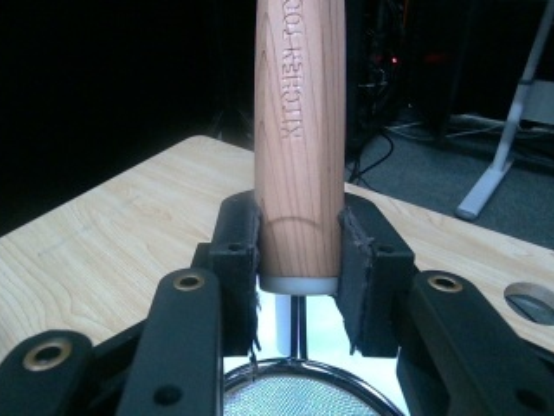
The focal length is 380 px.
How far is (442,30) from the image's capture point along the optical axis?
63.04 inches

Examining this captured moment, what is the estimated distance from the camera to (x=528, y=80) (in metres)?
1.29

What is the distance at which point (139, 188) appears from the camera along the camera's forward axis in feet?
1.80

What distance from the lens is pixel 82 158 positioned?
1.15 meters

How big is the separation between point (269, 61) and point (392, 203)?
0.41 m

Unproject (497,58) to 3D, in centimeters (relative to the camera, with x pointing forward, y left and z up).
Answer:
(172.0, -98.3, 66.9)

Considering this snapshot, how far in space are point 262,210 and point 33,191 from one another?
1.21 metres

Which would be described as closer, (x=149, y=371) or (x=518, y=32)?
(x=149, y=371)

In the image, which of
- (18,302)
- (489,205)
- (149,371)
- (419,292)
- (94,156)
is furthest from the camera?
(489,205)

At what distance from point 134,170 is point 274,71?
551 millimetres

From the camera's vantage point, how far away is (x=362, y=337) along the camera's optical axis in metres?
0.08

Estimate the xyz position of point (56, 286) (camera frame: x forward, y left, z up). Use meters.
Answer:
(0.399, 0.242, -0.086)

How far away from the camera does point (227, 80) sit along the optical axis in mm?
1354

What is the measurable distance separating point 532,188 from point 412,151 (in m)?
0.48

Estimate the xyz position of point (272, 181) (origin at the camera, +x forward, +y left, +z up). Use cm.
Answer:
(9.4, 0.1, 0.7)

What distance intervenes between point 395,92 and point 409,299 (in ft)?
6.51

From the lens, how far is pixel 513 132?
142.1 cm

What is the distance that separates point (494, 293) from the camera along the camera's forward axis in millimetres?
362

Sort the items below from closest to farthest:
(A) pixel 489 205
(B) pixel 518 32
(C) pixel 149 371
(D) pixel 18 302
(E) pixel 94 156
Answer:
(C) pixel 149 371
(D) pixel 18 302
(E) pixel 94 156
(A) pixel 489 205
(B) pixel 518 32

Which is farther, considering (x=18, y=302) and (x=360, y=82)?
(x=360, y=82)

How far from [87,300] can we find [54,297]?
3.9 cm

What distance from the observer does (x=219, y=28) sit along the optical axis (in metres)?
1.23

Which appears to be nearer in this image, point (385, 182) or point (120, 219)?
point (120, 219)
